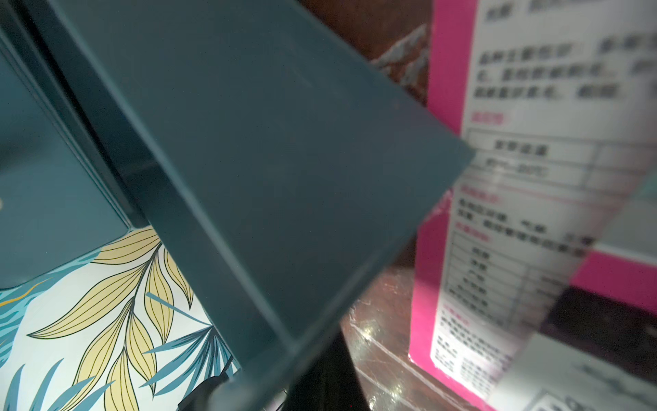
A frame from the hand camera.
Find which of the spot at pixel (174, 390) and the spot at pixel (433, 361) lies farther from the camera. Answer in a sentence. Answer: My answer is the spot at pixel (174, 390).
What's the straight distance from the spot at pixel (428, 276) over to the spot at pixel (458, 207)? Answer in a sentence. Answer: My estimate is 1.3 inches.
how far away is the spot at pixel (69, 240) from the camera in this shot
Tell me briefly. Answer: About 6.2 inches from the camera.
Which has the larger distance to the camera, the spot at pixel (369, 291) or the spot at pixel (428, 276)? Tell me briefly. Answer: Probably the spot at pixel (369, 291).
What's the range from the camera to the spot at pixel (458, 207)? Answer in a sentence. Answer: It's about 2.7 inches away.
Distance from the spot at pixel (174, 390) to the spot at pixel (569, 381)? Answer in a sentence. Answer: It comes to 33.2 inches.
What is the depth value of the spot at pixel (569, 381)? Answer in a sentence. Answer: I'd estimate 2.4 inches.
